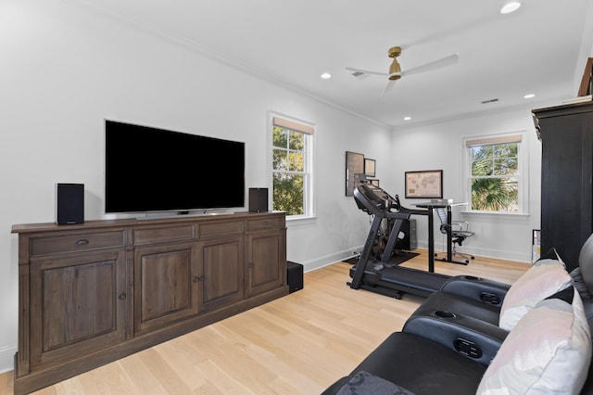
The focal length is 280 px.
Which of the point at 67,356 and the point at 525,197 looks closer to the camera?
the point at 67,356

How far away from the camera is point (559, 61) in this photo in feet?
10.9

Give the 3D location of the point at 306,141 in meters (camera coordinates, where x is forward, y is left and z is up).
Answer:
(4.50, -0.15, 0.89)

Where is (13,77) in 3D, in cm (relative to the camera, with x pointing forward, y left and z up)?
(203, 202, 86)

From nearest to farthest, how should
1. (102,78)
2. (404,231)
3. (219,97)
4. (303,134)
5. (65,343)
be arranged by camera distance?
(65,343)
(102,78)
(219,97)
(303,134)
(404,231)

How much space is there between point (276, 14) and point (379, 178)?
14.2ft

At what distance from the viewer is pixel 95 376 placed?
1.92 meters

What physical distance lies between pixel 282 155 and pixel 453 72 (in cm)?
247

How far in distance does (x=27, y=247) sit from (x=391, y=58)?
3658mm

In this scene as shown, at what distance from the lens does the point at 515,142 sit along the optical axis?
5043 millimetres

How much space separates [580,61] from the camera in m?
3.20

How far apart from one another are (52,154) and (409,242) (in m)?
5.61

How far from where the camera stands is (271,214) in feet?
10.6

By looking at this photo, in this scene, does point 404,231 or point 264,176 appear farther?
point 404,231

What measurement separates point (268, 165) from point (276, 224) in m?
0.89

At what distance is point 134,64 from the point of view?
8.48ft

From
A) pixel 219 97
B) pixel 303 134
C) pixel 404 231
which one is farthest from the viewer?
pixel 404 231

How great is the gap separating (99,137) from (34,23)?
881 millimetres

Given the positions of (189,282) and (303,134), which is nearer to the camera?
(189,282)

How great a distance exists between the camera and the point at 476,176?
5492 mm

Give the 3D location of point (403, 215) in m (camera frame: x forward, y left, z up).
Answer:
(3.57, -1.34, -0.23)

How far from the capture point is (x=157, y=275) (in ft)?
7.60

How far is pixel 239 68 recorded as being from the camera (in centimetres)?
339
